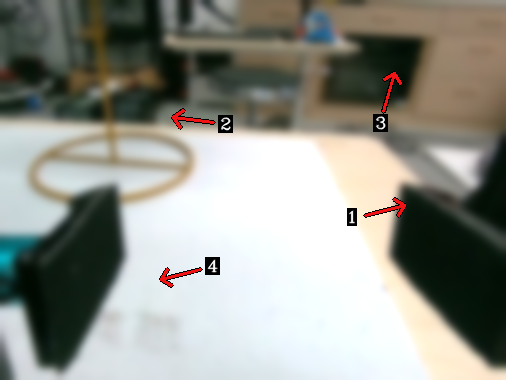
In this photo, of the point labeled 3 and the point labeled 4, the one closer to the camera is the point labeled 4.
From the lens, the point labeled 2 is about 2.36 m away.
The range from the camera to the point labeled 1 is 0.10 m.
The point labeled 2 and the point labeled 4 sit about 2.28 m from each other.
